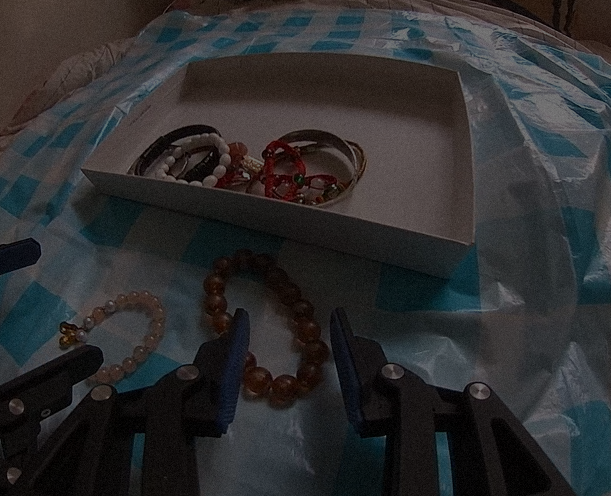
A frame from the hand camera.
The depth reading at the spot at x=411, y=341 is 12.4 cm.
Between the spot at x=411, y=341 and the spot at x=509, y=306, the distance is 5.6 cm.
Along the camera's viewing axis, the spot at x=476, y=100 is 21.4 cm out.
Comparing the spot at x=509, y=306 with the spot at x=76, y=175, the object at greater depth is the spot at x=76, y=175.
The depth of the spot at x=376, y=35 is 37.6 cm.
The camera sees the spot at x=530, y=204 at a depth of 13.0 cm.
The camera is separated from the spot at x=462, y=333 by 12.1 cm.
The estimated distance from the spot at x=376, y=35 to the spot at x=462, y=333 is 46.7 cm.
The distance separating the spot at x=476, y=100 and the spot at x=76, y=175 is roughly 41.1 cm.
